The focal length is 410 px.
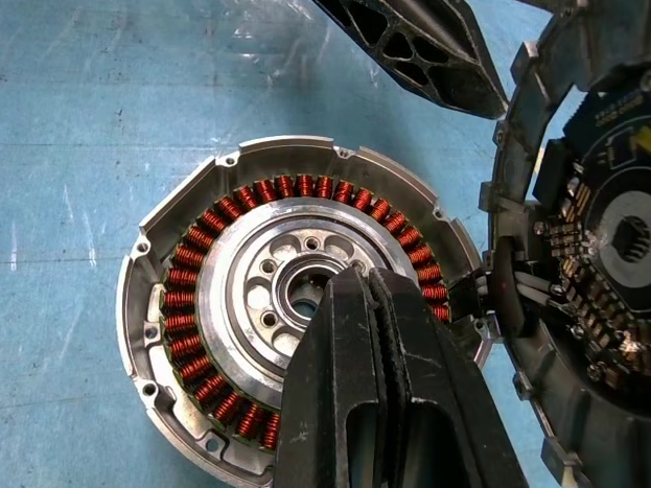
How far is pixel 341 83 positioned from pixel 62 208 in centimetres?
12.8

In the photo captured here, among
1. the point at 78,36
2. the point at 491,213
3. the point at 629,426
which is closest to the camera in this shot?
the point at 629,426

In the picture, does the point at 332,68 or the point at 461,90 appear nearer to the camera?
the point at 461,90

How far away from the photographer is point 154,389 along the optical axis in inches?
3.70

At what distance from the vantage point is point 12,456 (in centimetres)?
10.7

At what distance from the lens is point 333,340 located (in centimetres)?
6.7

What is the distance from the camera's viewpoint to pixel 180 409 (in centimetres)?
10.1

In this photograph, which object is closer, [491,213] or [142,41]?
[491,213]

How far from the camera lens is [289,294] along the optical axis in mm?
118

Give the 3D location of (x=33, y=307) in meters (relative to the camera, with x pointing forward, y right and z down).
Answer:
(0.124, -0.090, 0.020)

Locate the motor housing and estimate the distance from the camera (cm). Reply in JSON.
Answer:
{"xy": [186, 305], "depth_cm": 10.6}

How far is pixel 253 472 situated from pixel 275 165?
0.285 ft

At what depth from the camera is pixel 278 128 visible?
0.564 ft

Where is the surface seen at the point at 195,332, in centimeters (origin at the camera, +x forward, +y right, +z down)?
(10.4, -3.3, 2.3)

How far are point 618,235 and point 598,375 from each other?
0.026 meters

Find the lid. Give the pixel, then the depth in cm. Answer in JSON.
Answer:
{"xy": [605, 253], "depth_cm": 7.5}

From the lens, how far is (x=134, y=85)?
16.8cm

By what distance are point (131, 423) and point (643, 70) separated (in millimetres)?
142

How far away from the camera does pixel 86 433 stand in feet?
0.368
